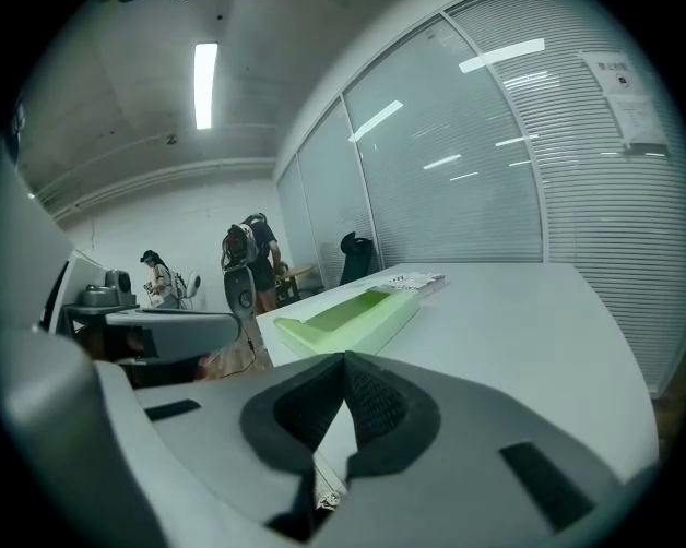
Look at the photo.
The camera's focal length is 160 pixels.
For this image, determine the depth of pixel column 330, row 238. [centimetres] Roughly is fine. 184 cm
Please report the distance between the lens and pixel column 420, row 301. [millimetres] 482 mm
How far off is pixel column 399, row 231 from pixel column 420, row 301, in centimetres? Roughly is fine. 76 cm
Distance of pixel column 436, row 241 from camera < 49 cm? nope
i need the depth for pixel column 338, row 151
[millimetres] 1339 mm
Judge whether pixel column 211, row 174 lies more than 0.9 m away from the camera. yep
